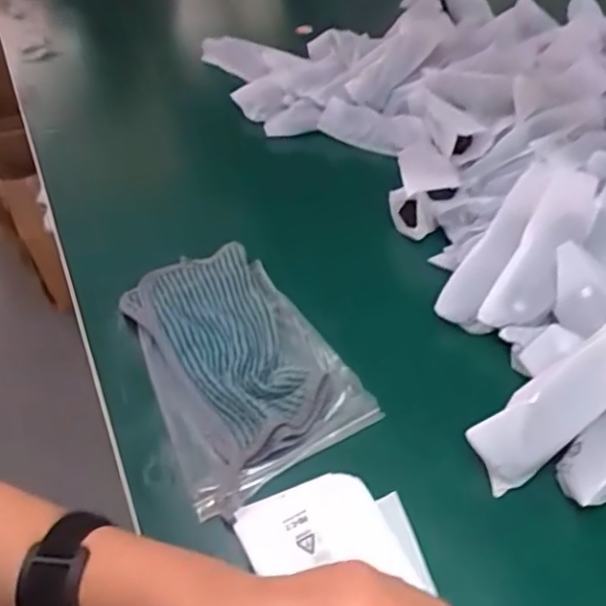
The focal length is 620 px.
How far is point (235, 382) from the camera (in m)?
0.49
